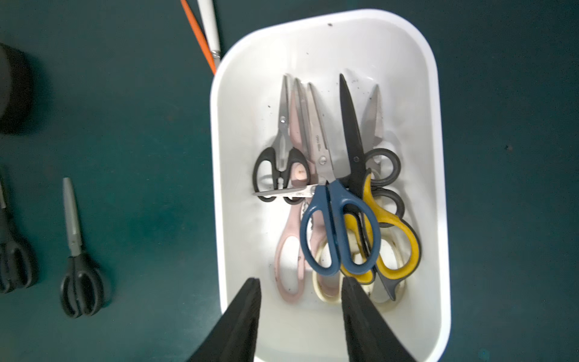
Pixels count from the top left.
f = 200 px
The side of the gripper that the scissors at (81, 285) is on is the left.
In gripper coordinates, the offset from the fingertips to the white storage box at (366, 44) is 0.057 metres right, 0.105 metres up and 0.140 metres forward.
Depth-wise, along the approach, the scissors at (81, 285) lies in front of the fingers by 0.107 metres.
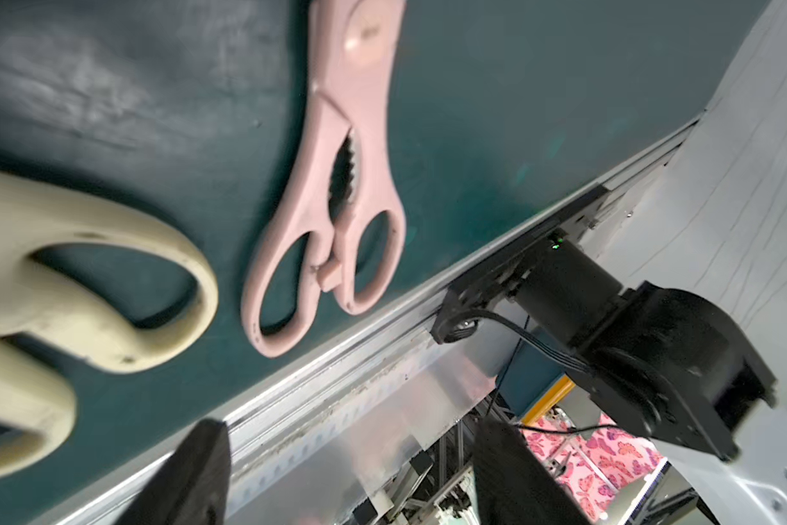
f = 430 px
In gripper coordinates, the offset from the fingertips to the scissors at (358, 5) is 0.001 metres right, 0.082 metres up and 0.043 metres forward.
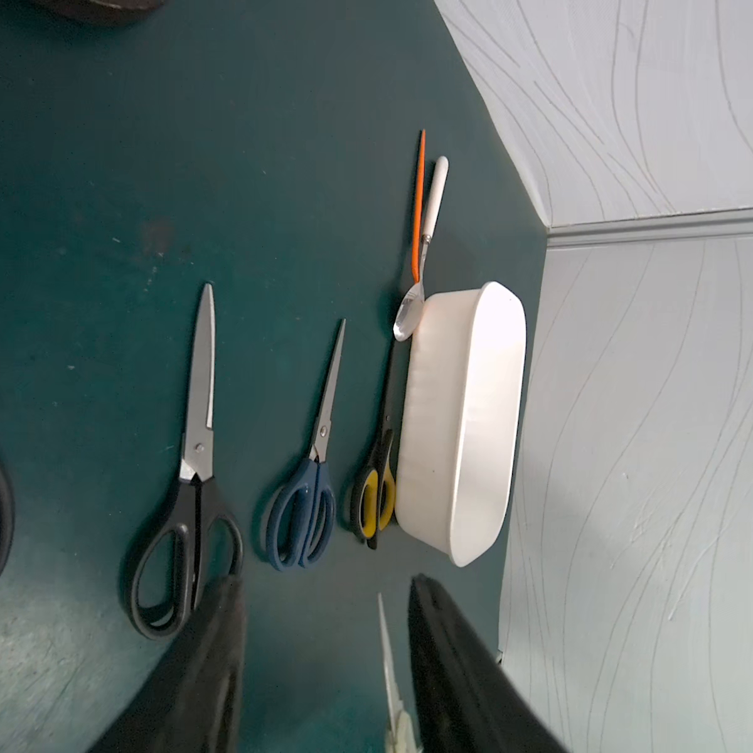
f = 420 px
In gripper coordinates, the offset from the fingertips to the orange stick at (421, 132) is 0.083 metres right, 0.092 metres up and 0.366 metres forward.
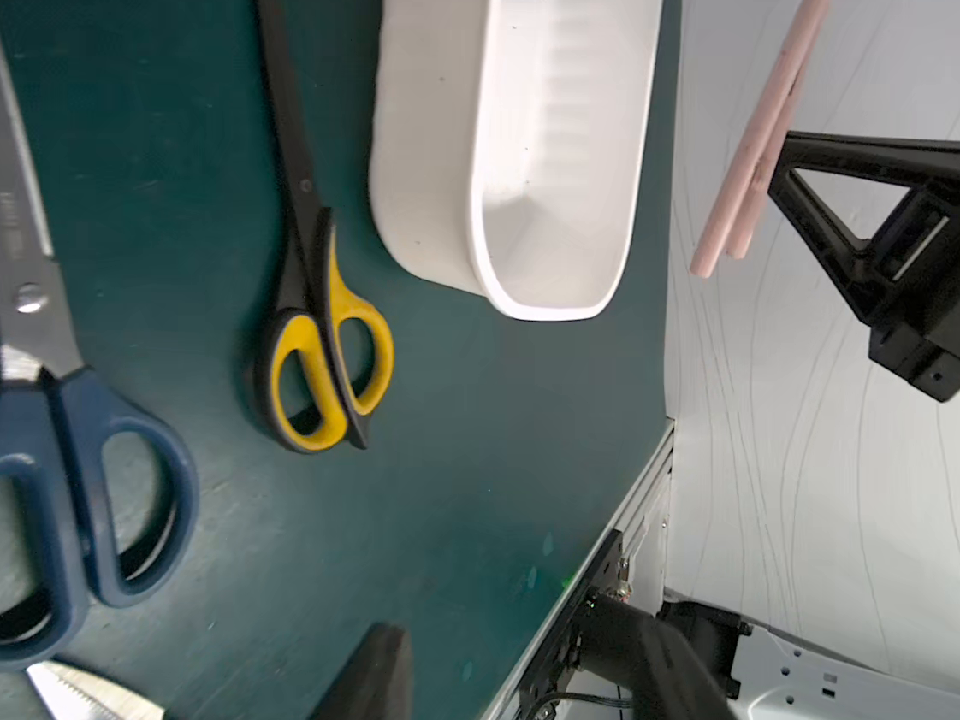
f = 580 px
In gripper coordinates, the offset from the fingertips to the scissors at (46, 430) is 0.121 metres left, 0.003 metres up and 0.057 metres forward.
